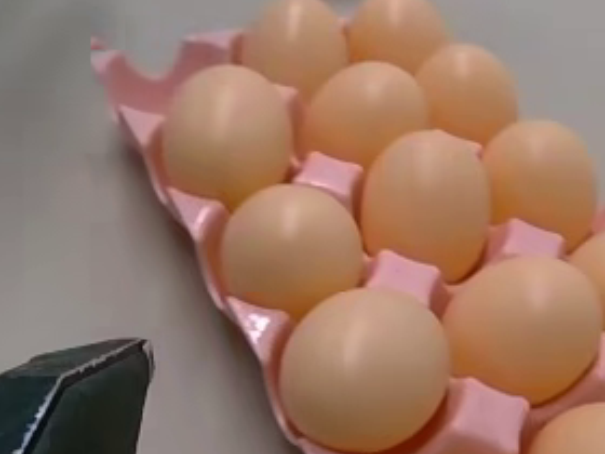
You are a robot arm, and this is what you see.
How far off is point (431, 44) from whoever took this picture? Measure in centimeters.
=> 32.9
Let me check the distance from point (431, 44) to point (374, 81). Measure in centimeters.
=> 5.9
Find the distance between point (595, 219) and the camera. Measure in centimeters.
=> 27.3
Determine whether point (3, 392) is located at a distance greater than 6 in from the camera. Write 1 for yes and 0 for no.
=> 0
